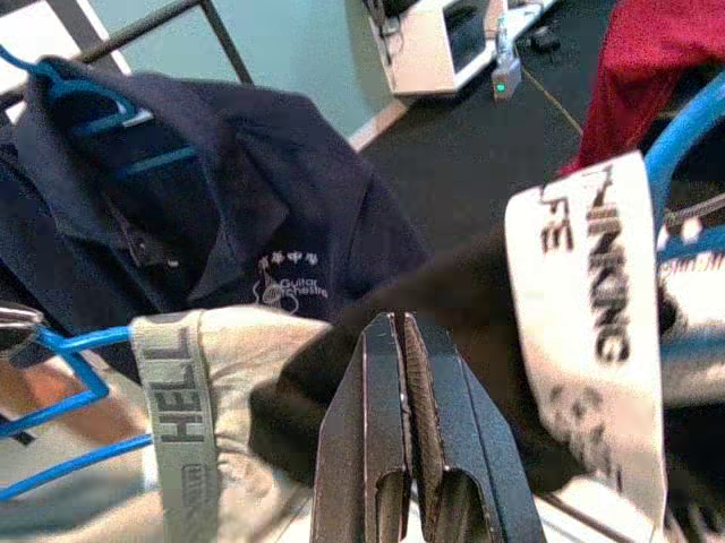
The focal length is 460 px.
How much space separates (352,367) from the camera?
0.086m

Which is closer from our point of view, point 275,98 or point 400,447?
point 400,447

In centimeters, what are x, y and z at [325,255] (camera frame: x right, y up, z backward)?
(-3.2, 0.9, -42.7)

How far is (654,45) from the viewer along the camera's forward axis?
91.0cm

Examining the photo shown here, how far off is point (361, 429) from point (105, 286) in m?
0.443

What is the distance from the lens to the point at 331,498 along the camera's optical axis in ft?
0.214

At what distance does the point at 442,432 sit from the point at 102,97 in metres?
0.400

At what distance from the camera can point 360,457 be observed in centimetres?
6.8

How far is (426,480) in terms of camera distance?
68 millimetres

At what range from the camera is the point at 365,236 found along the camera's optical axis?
0.410 meters

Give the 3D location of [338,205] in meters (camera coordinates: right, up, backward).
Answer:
(-0.019, 0.051, -0.390)

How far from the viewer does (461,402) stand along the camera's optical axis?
7.5cm

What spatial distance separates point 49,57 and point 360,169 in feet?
0.820

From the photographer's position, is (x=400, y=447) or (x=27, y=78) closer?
(x=400, y=447)

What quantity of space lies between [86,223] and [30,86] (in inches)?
4.27

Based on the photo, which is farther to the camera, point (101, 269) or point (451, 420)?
point (101, 269)

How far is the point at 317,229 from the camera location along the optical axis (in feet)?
1.338

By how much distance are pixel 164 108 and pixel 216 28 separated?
0.362 metres

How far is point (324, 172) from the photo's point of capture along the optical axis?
0.377 meters

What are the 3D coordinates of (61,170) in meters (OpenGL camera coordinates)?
(-0.237, 0.075, -0.363)

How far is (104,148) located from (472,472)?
0.418 metres
